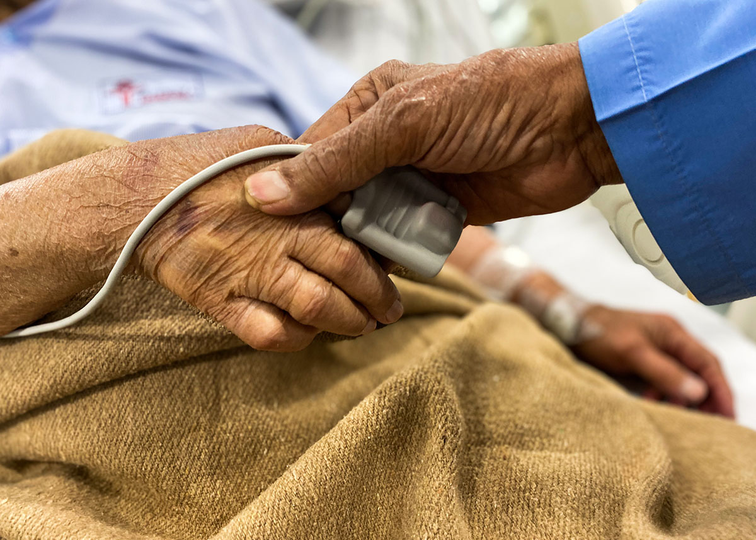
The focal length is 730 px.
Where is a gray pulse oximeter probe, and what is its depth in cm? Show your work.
Pixel: (406, 219)
Opposite edges: (353, 197), (456, 241)
Size in pixels = sqrt((456 - 353)^2 + (241 - 197)^2) = 112 px
Physical size: about 4.7 cm
Depth = focal length * physical size / size in pixels = 730 * 4.7 / 112 = 30.6 cm
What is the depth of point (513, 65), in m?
0.310
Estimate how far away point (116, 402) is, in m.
0.338
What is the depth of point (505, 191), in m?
0.345
